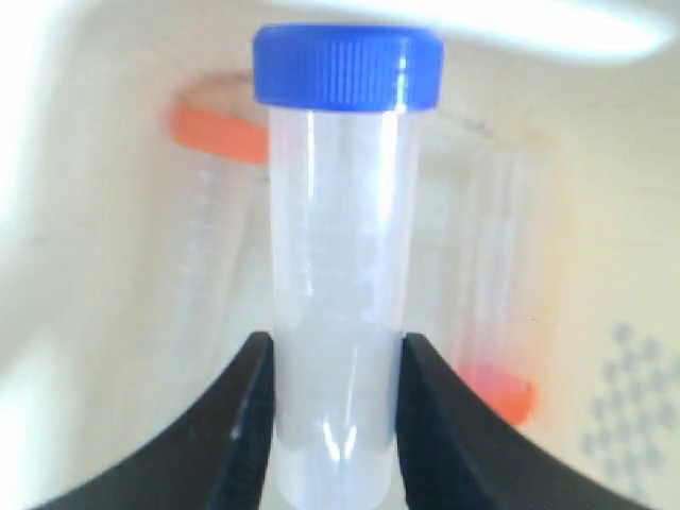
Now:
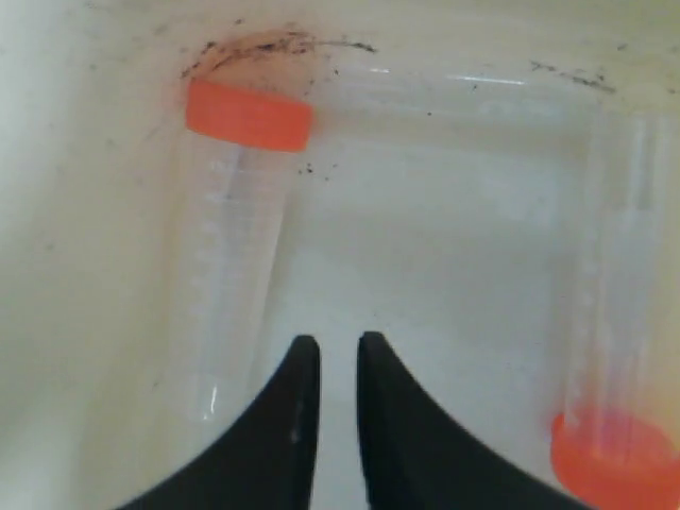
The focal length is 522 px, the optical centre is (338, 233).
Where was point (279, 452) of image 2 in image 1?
on the gripper
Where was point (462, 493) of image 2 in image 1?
on the gripper
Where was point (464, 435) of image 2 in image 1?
on the gripper
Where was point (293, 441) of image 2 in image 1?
on the gripper
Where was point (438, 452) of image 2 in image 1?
on the gripper
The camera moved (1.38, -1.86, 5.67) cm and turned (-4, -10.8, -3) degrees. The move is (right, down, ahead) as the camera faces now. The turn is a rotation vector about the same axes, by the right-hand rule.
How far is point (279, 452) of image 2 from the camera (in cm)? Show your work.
Same point in image 1: it moves with the camera, so can't triangulate
Depth ≈ 7.2 cm
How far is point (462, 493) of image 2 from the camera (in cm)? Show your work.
Same point in image 1: it moves with the camera, so can't triangulate
Depth ≈ 6.2 cm
